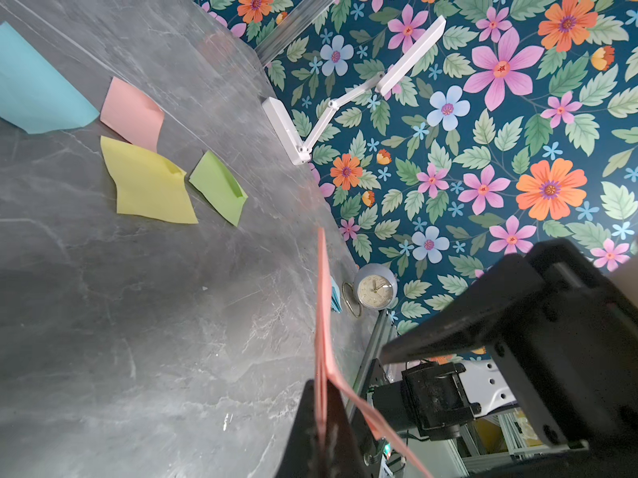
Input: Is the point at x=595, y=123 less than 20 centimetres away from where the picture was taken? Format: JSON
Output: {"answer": false}
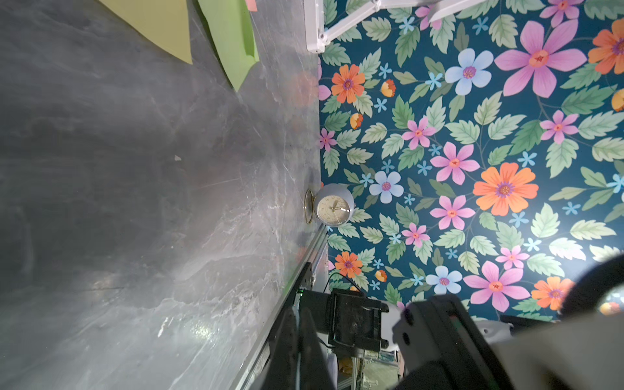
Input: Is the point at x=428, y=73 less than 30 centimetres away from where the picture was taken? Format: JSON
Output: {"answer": false}
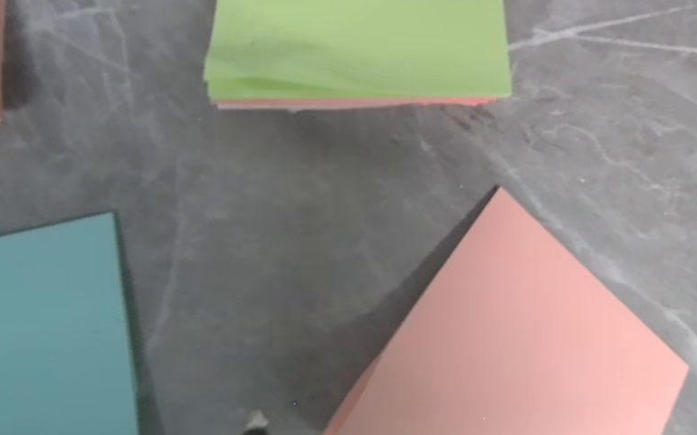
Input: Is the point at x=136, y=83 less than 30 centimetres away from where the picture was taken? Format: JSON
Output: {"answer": true}
